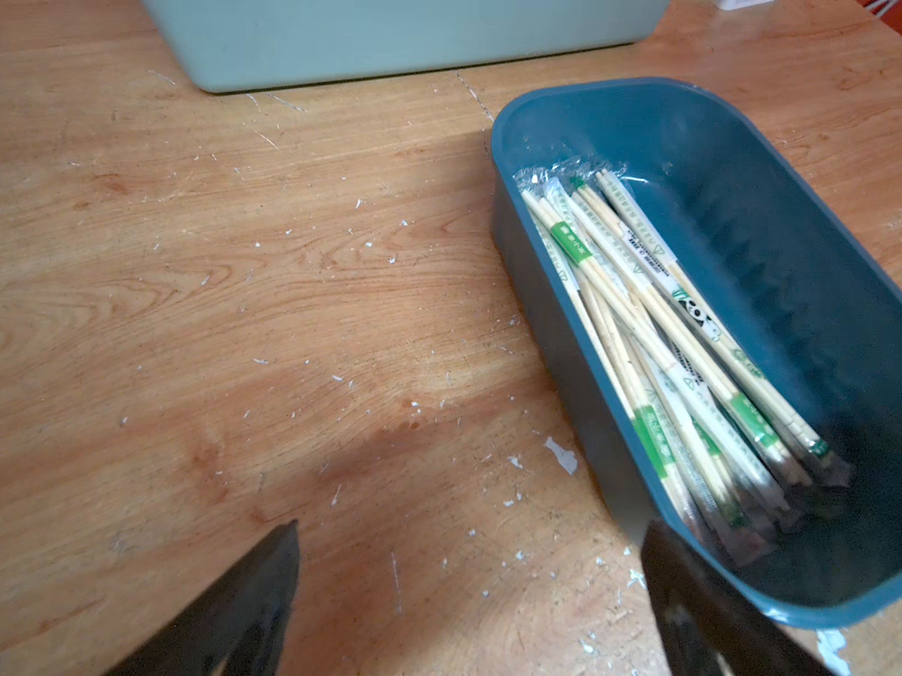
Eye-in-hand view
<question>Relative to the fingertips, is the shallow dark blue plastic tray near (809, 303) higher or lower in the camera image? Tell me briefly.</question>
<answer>In the camera image, the shallow dark blue plastic tray near (809, 303) appears higher than the fingertips.</answer>
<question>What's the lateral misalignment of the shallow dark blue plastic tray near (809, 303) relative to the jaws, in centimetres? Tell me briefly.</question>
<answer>19.1 cm right or so.</answer>
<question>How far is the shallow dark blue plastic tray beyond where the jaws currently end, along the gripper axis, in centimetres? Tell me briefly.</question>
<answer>Looks like 13.1 cm.</answer>
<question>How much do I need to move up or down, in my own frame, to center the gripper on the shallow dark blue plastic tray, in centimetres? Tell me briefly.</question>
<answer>Around 0.4 cm up, I think.</answer>
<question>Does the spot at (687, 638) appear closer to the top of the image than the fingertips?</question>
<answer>No.</answer>
